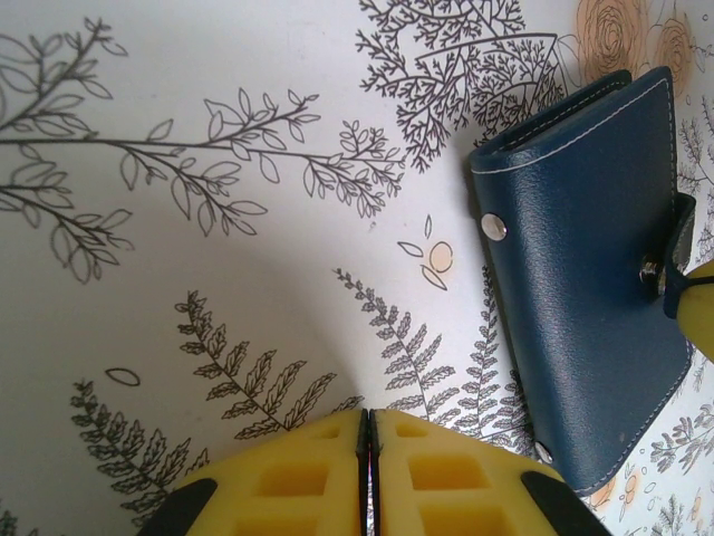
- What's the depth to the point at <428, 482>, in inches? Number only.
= 2.8
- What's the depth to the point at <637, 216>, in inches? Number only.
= 4.6
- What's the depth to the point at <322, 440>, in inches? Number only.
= 2.9
